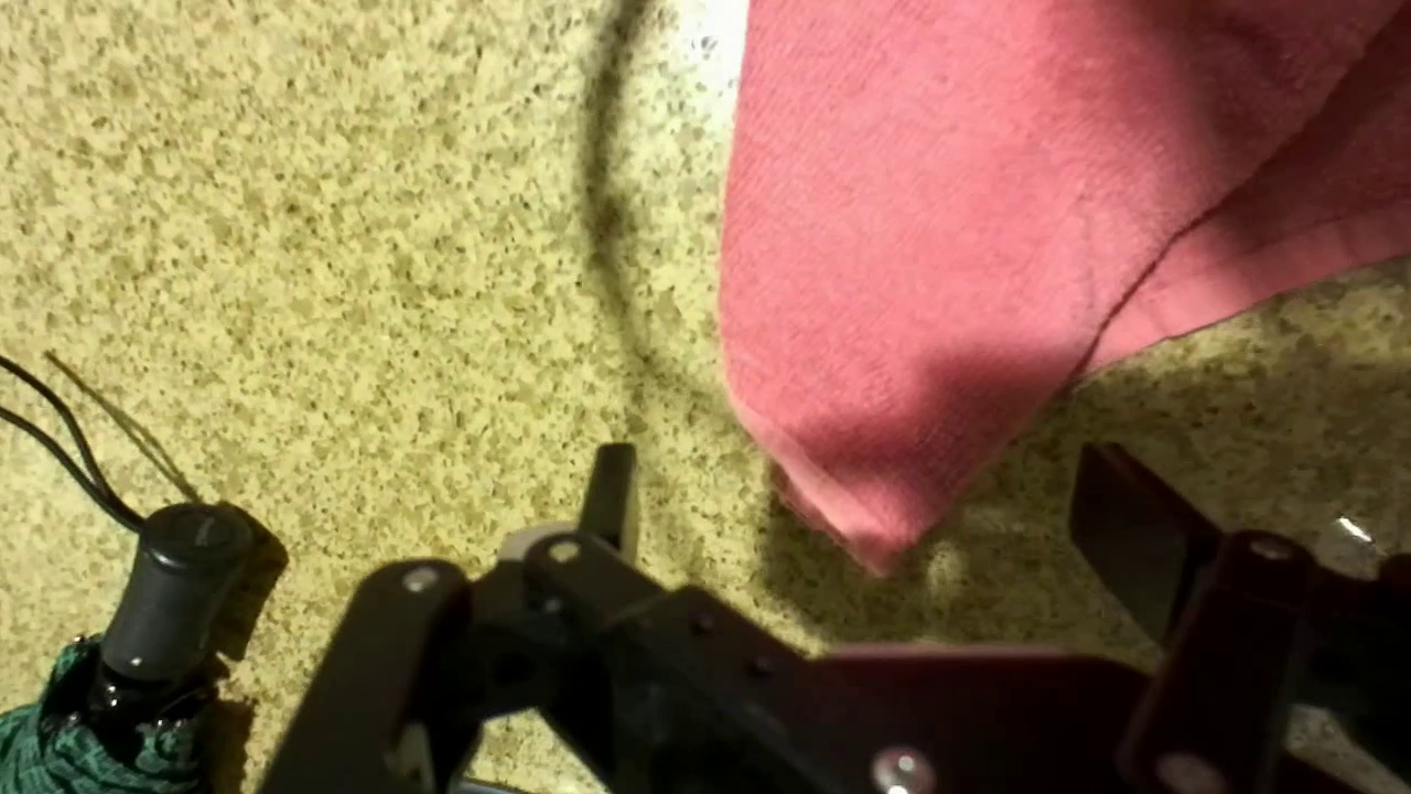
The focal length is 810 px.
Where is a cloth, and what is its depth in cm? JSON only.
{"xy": [915, 243], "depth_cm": 21.9}
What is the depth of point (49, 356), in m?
0.313
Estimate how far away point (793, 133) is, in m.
0.219
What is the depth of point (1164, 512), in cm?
13.1
